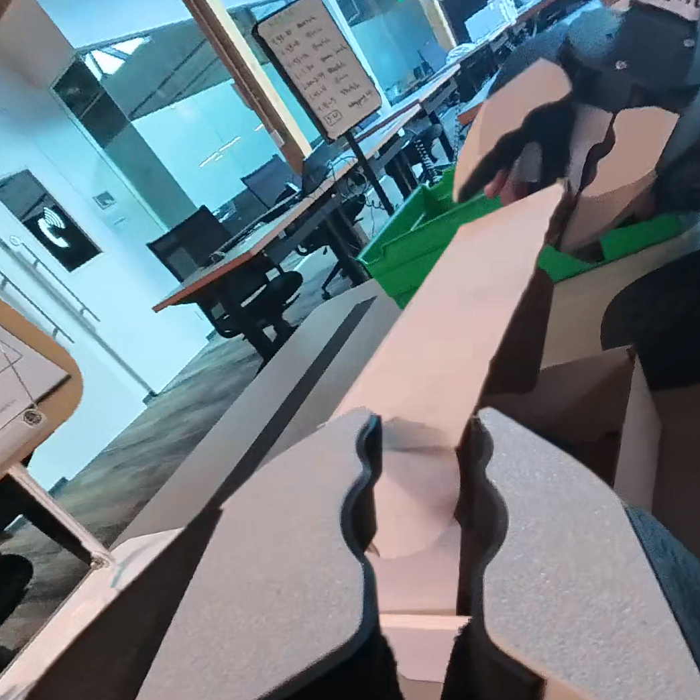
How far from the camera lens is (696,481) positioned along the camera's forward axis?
0.732 feet

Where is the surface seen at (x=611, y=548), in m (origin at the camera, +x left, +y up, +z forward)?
(-0.041, -0.031, 0.075)

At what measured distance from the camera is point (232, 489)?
0.548 m

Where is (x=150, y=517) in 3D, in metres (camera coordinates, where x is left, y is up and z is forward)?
(0.220, -0.197, 0.619)

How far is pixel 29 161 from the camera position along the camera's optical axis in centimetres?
542.2

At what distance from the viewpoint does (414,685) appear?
221 mm

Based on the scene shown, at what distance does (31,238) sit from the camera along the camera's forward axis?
514.7 centimetres

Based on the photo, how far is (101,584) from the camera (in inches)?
20.69

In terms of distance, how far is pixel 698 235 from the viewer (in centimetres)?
42.1

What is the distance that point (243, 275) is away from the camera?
2.926 meters

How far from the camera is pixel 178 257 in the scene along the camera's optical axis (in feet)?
11.447

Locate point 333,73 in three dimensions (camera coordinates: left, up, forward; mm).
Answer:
(24, 754, 1773)
